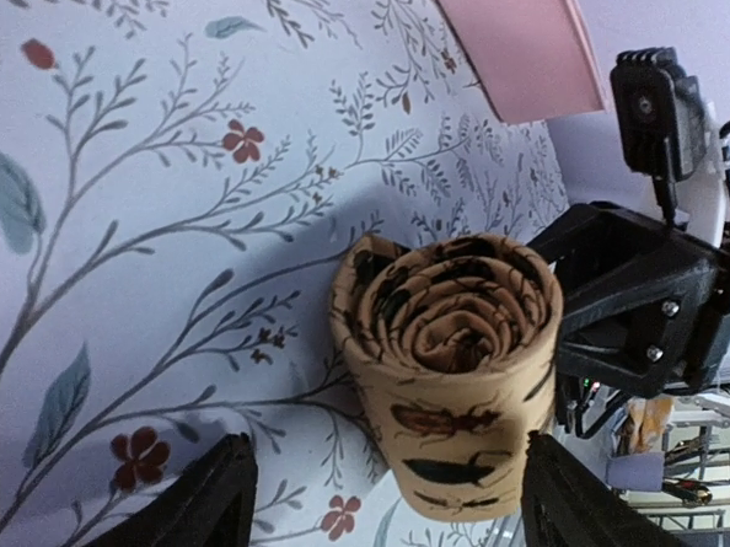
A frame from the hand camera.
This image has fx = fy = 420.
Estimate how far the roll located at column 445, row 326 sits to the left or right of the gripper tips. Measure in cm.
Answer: Right by 1.6 centimetres
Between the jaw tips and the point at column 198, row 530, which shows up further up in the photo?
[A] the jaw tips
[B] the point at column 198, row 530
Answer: A
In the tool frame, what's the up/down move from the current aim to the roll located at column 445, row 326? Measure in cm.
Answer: Up by 1.8 centimetres
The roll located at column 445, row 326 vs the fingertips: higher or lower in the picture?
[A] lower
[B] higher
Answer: B
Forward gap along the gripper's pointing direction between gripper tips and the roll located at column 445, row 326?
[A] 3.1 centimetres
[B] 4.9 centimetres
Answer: A
